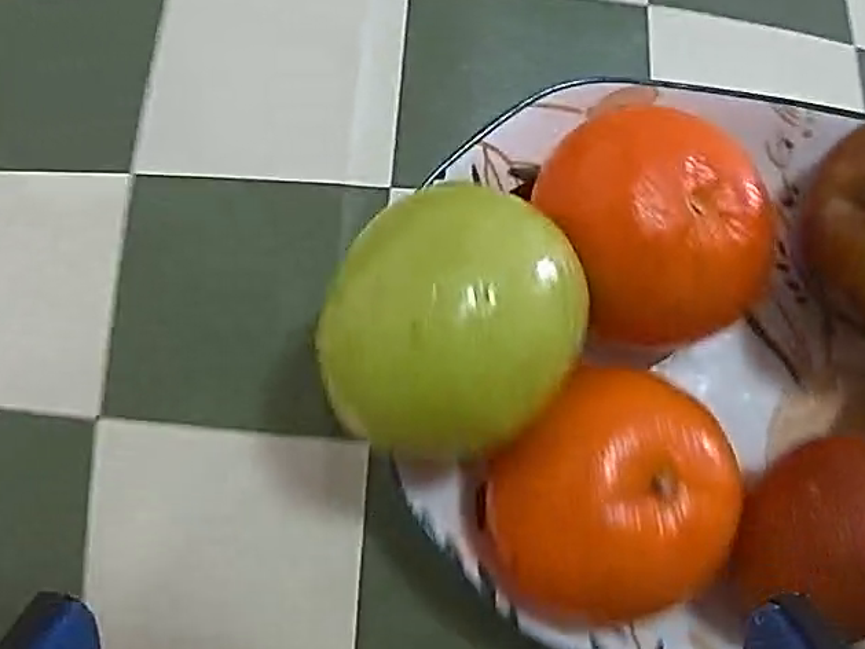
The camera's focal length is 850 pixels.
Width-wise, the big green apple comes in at 5.3 centimetres.
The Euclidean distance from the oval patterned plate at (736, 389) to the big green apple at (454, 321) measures 10.8 centimetres.
